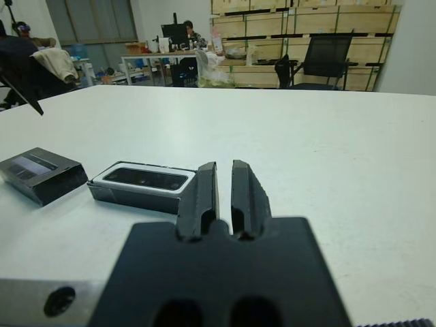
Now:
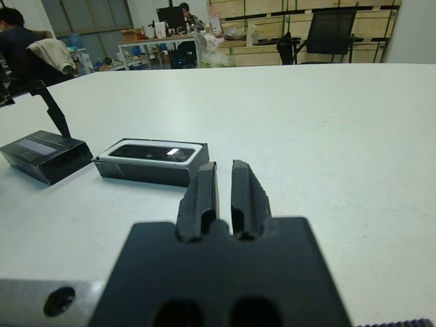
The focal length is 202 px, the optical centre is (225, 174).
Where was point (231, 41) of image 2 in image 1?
[232, 59]
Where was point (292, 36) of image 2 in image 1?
[290, 58]
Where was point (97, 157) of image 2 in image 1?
[91, 181]
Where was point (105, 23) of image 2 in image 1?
[110, 35]
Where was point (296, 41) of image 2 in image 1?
[294, 63]
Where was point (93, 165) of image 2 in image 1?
[87, 187]
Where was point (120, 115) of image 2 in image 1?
[118, 133]
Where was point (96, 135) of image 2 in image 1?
[92, 153]
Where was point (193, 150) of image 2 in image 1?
[186, 178]
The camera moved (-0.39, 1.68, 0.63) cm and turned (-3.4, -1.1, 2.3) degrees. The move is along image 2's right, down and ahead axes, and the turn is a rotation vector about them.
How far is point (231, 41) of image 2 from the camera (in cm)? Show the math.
Match in image 1: (232, 59)
Lens distortion: small
Corrected for the turn = (232, 59) rotated by (3.4, 1.1, -2.3) degrees = (231, 42)
Parallax in y = 42 - 41 = 1 px, too small to triangulate
Depth by eye: about 252.6 cm
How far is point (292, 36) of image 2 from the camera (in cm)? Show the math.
Match in image 1: (290, 58)
Lens distortion: small
Corrected for the turn = (290, 58) rotated by (3.4, 1.1, -2.3) degrees = (292, 38)
Parallax in y = 38 - 36 = 2 px, too small to triangulate
Depth by eye: about 232.2 cm
